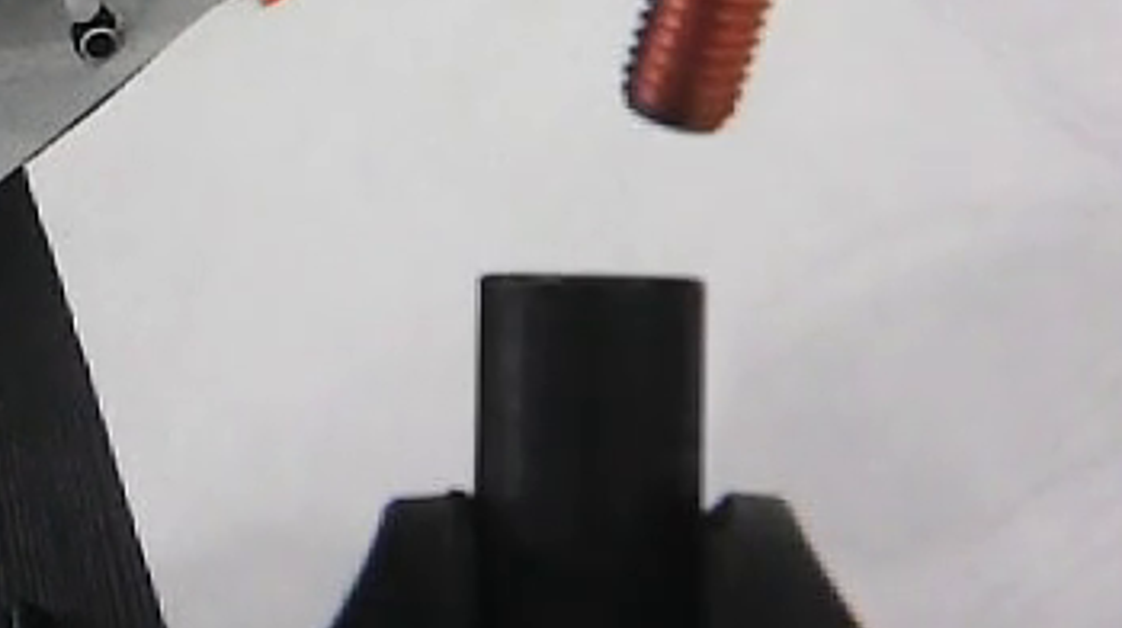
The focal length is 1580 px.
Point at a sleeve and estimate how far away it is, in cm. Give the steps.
Position in the image: (588, 366)
Opposite edges: (476, 515), (703, 515)
Span in the image = 703 - 476 = 227 px
Real span ≈ 1.6 cm
Distance = focal length × real span / span in the image = 1580 × 1.6 / 227 = 11.1 cm
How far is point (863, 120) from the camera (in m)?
0.474
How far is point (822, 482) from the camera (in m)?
0.412
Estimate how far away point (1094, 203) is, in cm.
42.0
